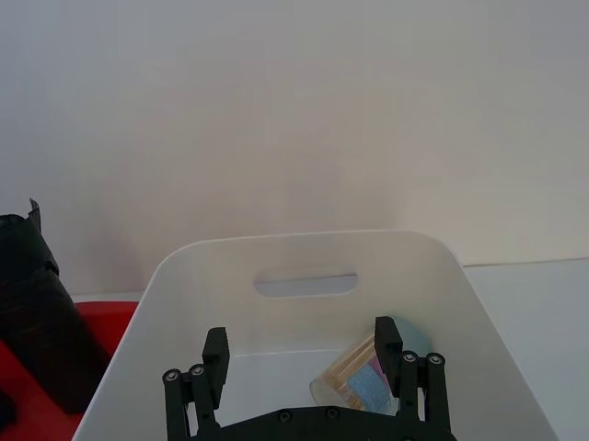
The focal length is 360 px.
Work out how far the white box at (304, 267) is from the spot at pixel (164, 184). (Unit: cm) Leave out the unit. 14.9
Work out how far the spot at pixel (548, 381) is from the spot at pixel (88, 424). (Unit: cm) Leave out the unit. 31.8
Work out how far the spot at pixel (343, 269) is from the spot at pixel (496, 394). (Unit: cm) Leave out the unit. 12.5
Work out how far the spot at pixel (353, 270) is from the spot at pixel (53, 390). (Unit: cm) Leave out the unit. 23.8
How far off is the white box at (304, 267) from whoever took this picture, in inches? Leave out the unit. 10.8
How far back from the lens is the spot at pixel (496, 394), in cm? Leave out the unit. 18.7
